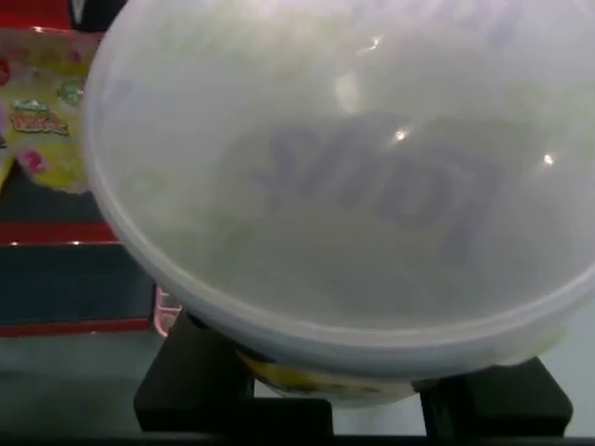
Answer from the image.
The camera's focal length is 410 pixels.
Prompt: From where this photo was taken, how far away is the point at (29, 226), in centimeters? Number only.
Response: 63.6

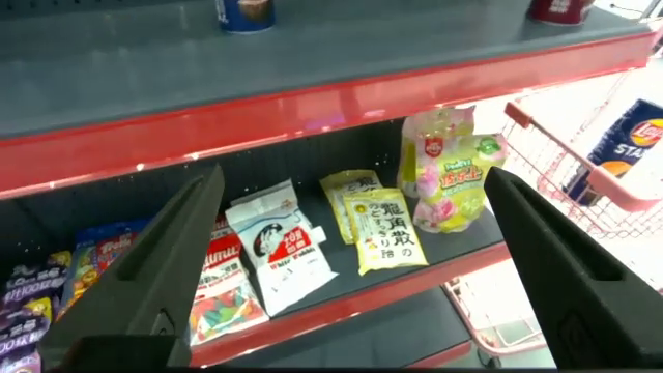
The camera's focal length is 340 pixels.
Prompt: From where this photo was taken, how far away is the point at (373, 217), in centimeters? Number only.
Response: 69.5

